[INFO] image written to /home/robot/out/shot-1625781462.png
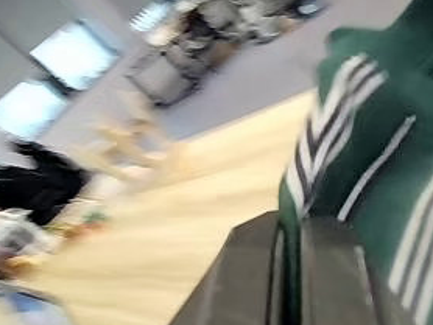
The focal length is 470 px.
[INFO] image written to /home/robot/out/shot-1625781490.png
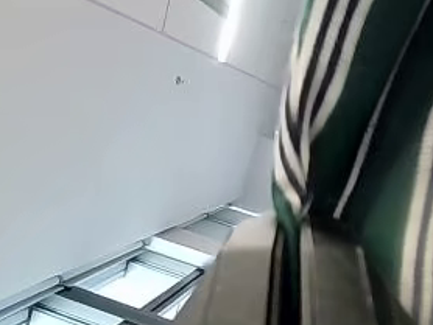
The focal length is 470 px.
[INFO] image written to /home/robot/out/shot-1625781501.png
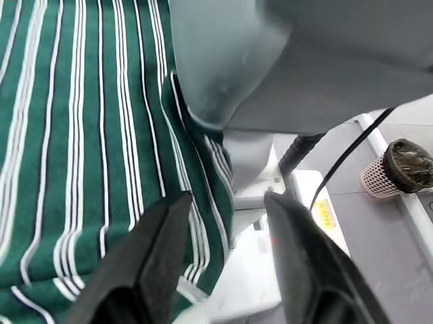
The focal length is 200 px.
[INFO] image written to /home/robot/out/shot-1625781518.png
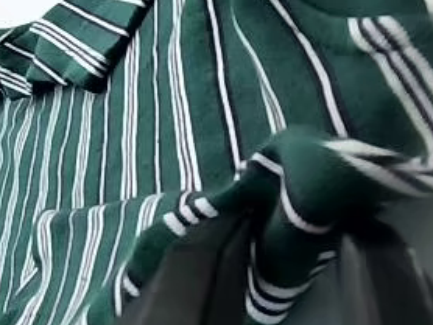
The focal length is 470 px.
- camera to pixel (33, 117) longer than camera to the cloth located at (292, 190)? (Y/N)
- Y
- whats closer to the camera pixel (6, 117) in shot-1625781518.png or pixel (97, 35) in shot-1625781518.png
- pixel (97, 35) in shot-1625781518.png
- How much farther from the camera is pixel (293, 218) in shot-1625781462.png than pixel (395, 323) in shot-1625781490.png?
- 3.0 centimeters
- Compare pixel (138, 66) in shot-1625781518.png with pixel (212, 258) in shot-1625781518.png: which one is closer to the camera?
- pixel (212, 258) in shot-1625781518.png
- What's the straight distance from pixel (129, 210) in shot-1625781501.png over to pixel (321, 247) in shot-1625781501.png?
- about 10.4 centimeters
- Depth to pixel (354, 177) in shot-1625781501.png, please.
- about 82.0 centimeters
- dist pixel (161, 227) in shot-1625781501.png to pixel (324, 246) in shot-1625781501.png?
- about 5.3 centimeters
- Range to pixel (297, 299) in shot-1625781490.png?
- about 7.3 centimeters
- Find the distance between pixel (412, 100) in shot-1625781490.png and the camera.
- about 8.4 centimeters
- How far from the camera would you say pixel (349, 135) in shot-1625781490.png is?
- about 8.5 centimeters
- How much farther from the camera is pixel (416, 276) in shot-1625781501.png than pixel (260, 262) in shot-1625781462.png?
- 62.2 centimeters
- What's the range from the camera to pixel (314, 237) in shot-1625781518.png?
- about 8.3 centimeters
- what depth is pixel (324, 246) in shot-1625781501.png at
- about 6.4 centimeters
